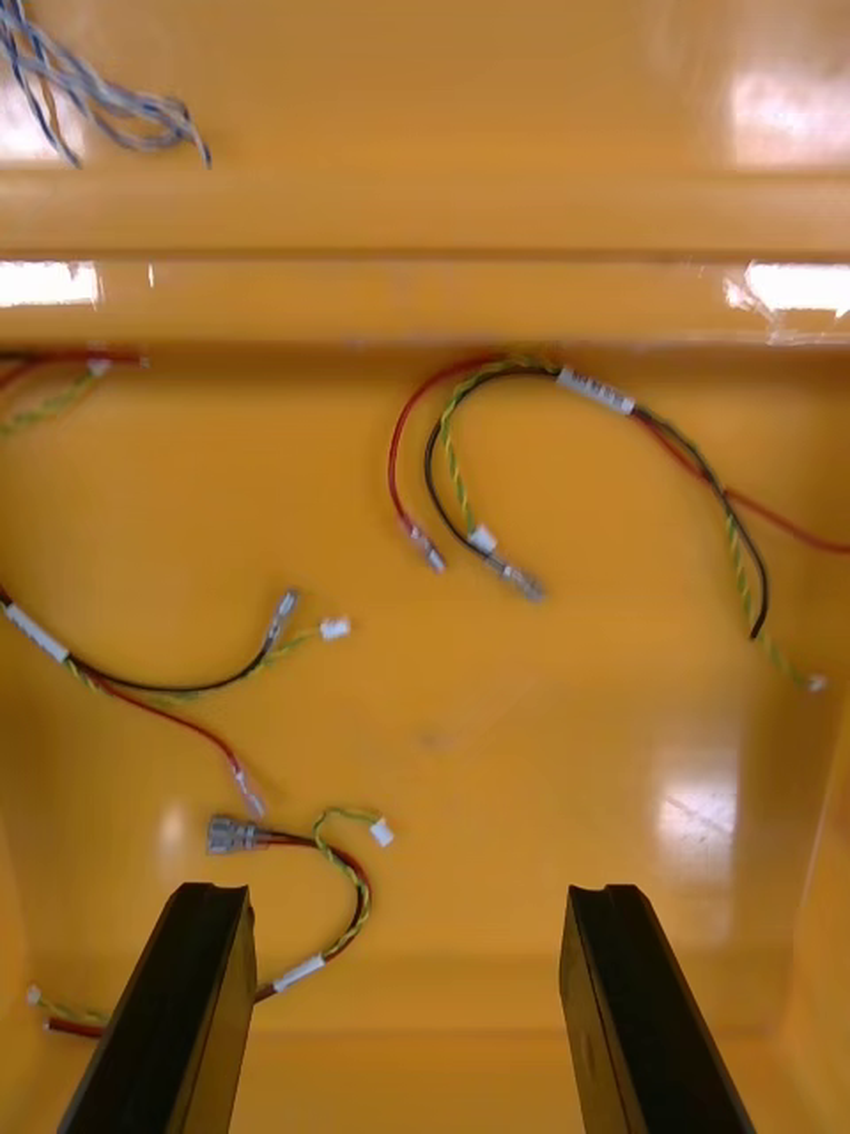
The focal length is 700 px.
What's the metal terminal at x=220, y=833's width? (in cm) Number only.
1.8

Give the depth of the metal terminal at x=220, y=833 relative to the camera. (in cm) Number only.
24.8

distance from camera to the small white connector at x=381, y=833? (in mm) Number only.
248

